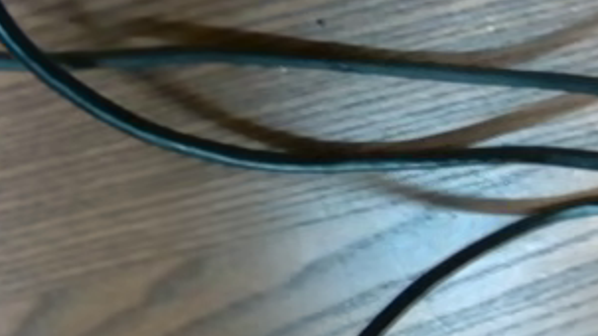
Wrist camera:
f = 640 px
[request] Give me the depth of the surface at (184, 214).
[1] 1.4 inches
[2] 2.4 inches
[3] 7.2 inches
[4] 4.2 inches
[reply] [3]
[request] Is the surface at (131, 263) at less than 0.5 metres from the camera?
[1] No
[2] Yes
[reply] [2]
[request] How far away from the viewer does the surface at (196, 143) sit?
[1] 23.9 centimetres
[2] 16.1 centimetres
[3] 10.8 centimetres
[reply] [2]
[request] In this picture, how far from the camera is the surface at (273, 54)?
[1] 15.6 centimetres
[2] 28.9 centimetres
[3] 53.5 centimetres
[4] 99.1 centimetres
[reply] [1]
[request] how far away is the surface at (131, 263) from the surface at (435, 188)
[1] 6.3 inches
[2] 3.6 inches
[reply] [2]
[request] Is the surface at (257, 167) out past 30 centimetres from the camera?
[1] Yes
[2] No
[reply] [2]
